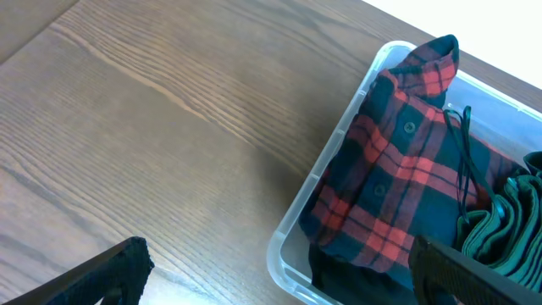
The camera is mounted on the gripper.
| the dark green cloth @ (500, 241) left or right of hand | Right |
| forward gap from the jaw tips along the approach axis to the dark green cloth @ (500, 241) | 10.6 cm |
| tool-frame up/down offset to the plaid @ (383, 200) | 7.4 cm down |
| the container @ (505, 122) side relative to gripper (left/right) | Right |
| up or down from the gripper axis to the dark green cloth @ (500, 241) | Down |
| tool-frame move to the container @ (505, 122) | 25.2 cm to the right, then 2.7 cm down, then 21.0 cm forward |
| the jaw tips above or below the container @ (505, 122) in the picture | Below |
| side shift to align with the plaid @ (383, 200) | 9.9 cm to the right |
